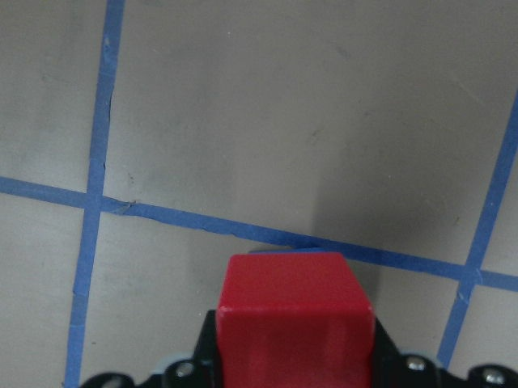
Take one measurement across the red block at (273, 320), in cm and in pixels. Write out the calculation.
Physical size ≈ 5.0 cm
Endpoints: (216, 320), (374, 320)
Size in pixels = 374 - 216 = 158 px
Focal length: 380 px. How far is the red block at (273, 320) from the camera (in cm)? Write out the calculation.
Distance = focal length × physical size / size in pixels = 380 × 5.0 / 158 = 12.0 cm
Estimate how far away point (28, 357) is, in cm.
25.1
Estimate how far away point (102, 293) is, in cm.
24.1
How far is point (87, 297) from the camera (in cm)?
24.2
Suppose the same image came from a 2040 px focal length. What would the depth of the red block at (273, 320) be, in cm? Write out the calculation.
Distance = focal length × physical size / size in pixels = 2040 × 5.0 / 158 = 64.6 cm
